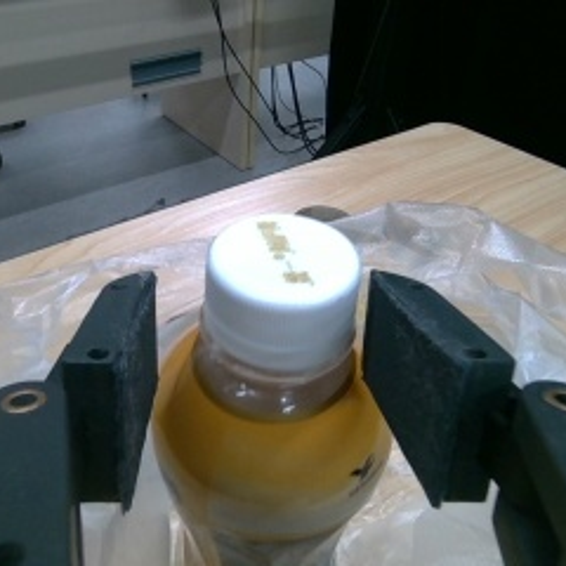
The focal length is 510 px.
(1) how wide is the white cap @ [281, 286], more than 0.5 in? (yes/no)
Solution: Yes
